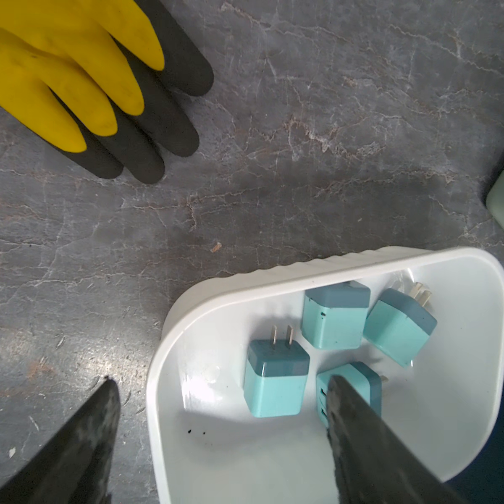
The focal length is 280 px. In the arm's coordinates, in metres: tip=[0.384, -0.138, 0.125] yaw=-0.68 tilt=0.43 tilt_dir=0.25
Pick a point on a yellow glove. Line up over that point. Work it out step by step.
Yellow glove: at (57, 79)
Spot straight below the gripper: (177, 301)
Offset right in the picture ≈ -0.062 m
Offset up in the picture ≈ 0.122 m
Picture right, in the arm's axes = (cos(yaw), sin(yaw)) = (cos(-0.68), sin(-0.68)) = (0.778, -0.629)
Picture up, in the arm's axes = (-sin(yaw), cos(yaw)) = (0.629, 0.778)
Move = offset right * picture right + offset up * picture up = -0.062 * (0.778, -0.629) + 0.122 * (0.629, 0.778) = (0.029, 0.134) m
New position = tip + move = (0.384, -0.138) + (0.029, 0.134) = (0.413, -0.004) m
Length of the move = sqrt(0.029^2 + 0.134^2) = 0.137 m
Lined up before the move (within 0.02 m)? 0.137 >= 0.02, so no
